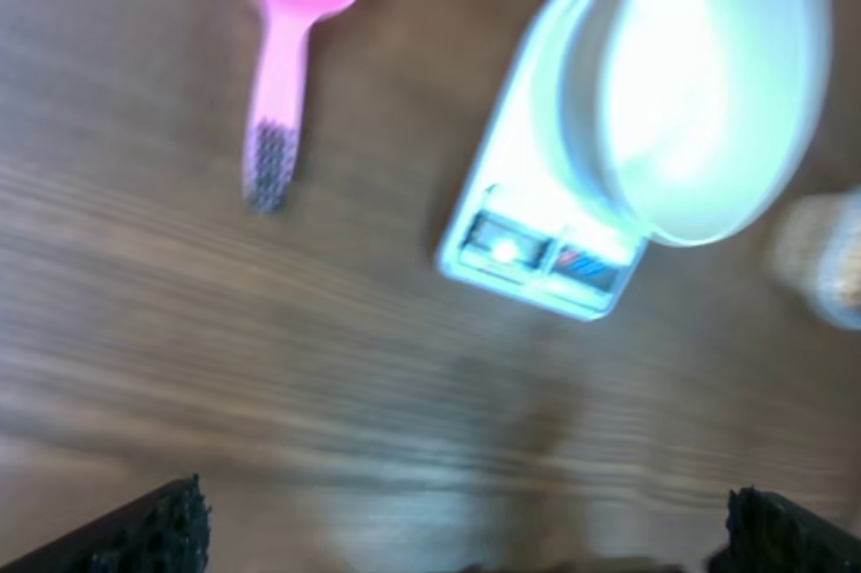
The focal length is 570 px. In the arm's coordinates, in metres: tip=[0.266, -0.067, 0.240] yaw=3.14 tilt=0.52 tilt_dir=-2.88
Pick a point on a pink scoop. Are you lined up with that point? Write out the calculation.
Pink scoop: at (269, 140)
Spot straight below the gripper: (254, 241)
Offset right in the picture: about 0.008 m
Offset up in the picture: about 0.054 m
Picture right, in the arm's axes = (cos(yaw), sin(yaw)) = (cos(3.14), sin(3.14)) = (-1.000, 0.002)
Picture up, in the arm's axes = (-sin(yaw), cos(yaw)) = (-0.002, -1.000)
Move = offset right * picture right + offset up * picture up = 0.008 * (-1.000, 0.002) + 0.054 * (-0.002, -1.000) = (-0.008, -0.054) m
New position = tip + move = (0.266, -0.067) + (-0.008, -0.054) = (0.258, -0.121) m
Distance to move = sqrt((-0.008)^2 + (-0.054)^2) = 0.055 m
Lined up (within 0.02 m)? 0.055 >= 0.02, so no
